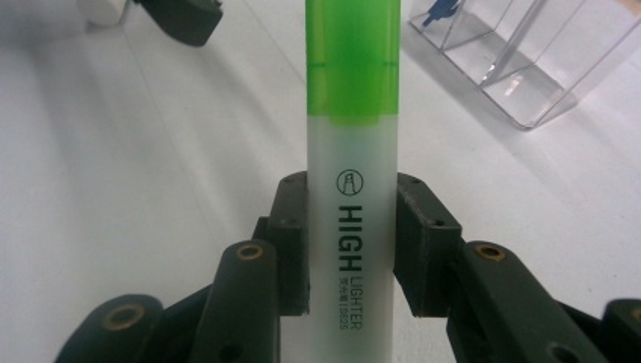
Tell me how far it is between the green-capped highlighter seen at (351,91) and the spot at pixel (558,298). In inches, please.
6.2 inches

I'm trying to figure out if the spot at pixel (322,330) or the spot at pixel (59,37) is closer to the camera. Which?
the spot at pixel (322,330)

Farther one, the spot at pixel (591,245) or the green-capped highlighter seen at (351,91)?
the spot at pixel (591,245)

Tell me the distance between the camera and the spot at pixel (393,41). In inches, please.
2.9 inches

Tell me how far into the scene the spot at pixel (135,307) sits, measured from the camera. In inches, please.
2.3 inches

Distance of the spot at pixel (141,41) from the lens? In inches, please.
9.1 inches

Less than 12 inches between the lens and the spot at pixel (558,298)? Reply YES or NO.
YES

